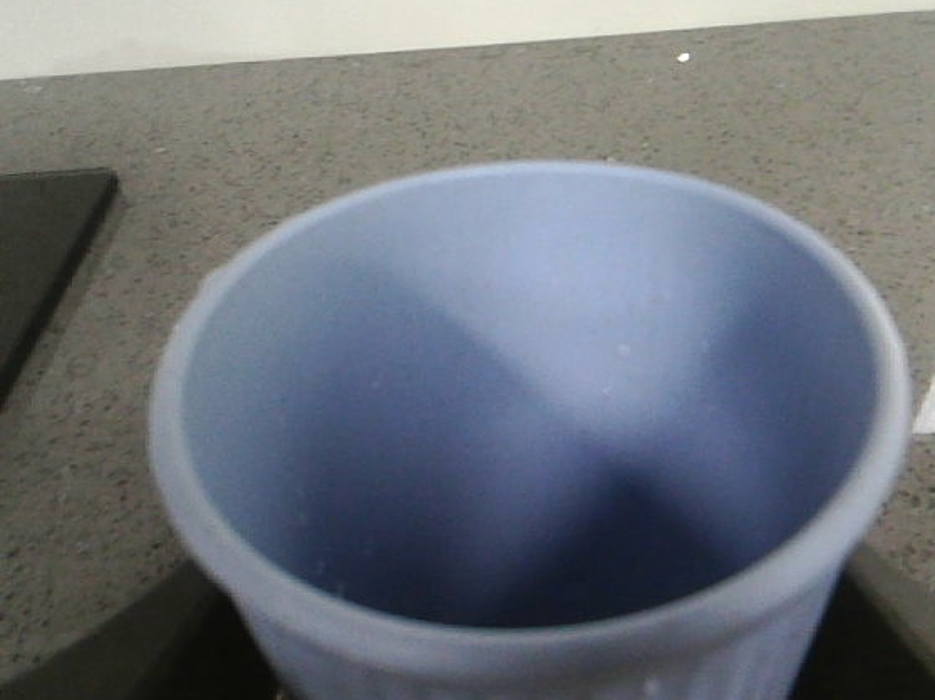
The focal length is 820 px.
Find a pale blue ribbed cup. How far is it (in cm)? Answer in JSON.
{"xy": [530, 442], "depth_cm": 13.0}
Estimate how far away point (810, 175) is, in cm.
34.0
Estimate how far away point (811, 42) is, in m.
0.427
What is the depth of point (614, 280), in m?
0.116
